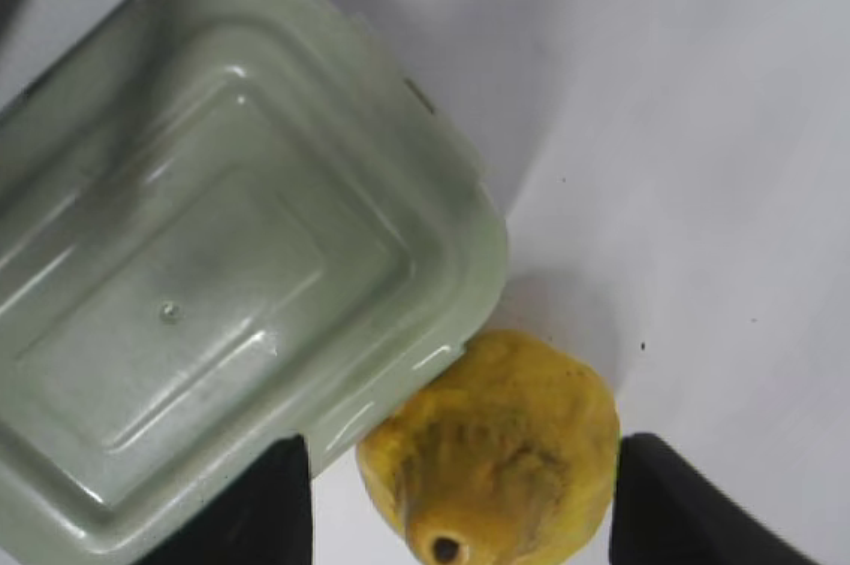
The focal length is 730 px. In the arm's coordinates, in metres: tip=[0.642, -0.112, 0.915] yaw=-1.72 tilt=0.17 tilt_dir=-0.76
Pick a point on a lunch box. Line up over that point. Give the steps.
Lunch box: pixel (214, 286)
Spot straight below the gripper: (429, 352)
Offset right in the image ≈ -0.051 m
Offset up in the image ≈ 0.019 m
Image right, in the arm's axes = (cos(yaw), sin(yaw)) = (cos(-1.72), sin(-1.72)) = (-0.149, -0.989)
Image up, in the arm's axes = (-sin(yaw), cos(yaw)) = (0.989, -0.149)
Move = offset right × image right + offset up × image up = -0.051 × (-0.149, -0.989) + 0.019 × (0.989, -0.149) = (0.026, 0.048) m
Target = tip + move = (0.642, -0.112) + (0.026, 0.048) = (0.668, -0.064) m
Distance to move = √(0.026² + 0.048²) = 0.055 m
Lined up before moving (within 0.02 m)? 0.055 ≥ 0.02, so no
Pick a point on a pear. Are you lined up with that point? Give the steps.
Pear: pixel (497, 450)
Spot straight below the gripper: (429, 352)
Offset right in the image ≈ 0.016 m
Offset up in the image ≈ -0.023 m
Image right, in the arm's axes = (cos(yaw), sin(yaw)) = (cos(-1.72), sin(-1.72)) = (-0.149, -0.989)
Image up, in the arm's axes = (-sin(yaw), cos(yaw)) = (0.989, -0.149)
Move = offset right × image right + offset up × image up = 0.016 × (-0.149, -0.989) + (-0.023) × (0.989, -0.149) = (-0.025, -0.012) m
Target = tip + move = (0.642, -0.112) + (-0.025, -0.012) = (0.617, -0.124) m
Distance to move = √((-0.025)² + (-0.012)²) = 0.028 m
Lined up (within 0.02 m)? 0.028 ≥ 0.02, so no
